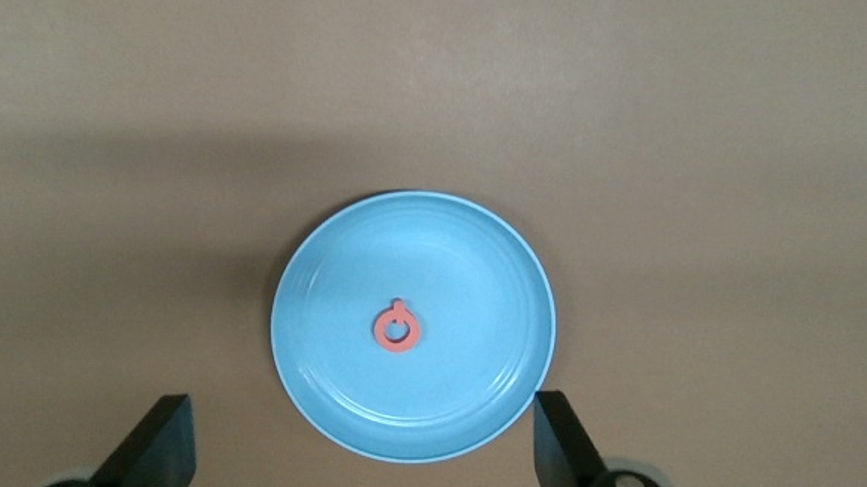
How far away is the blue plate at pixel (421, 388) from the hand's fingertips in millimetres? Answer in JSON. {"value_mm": 276}
